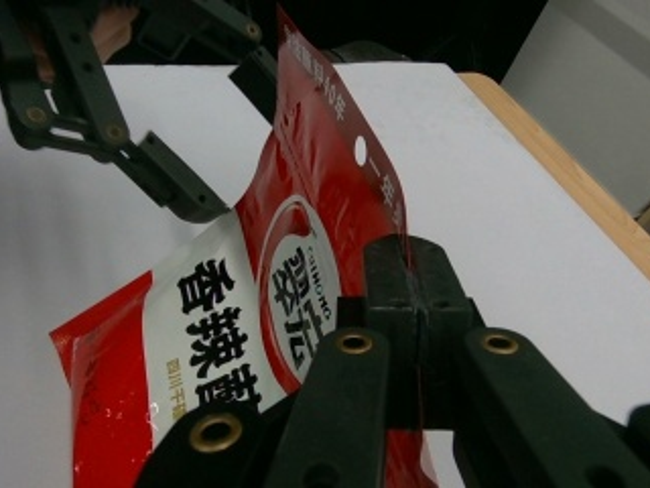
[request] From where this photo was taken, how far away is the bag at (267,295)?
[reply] about 18.2cm
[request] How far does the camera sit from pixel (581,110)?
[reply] about 134.3cm
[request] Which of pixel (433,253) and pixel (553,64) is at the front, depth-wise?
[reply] pixel (433,253)
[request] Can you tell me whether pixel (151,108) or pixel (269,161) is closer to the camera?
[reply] pixel (269,161)
